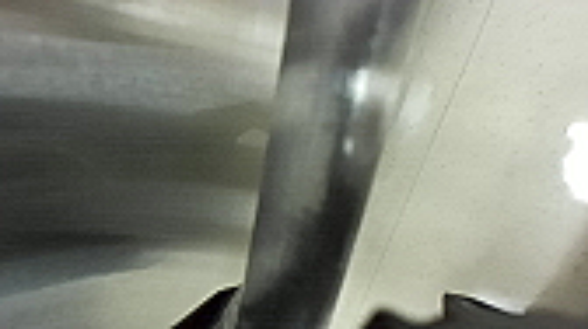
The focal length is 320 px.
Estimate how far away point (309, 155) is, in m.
0.090
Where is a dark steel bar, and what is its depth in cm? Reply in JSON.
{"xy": [341, 89], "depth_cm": 8.5}
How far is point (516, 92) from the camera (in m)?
0.680
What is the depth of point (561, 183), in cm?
69.5
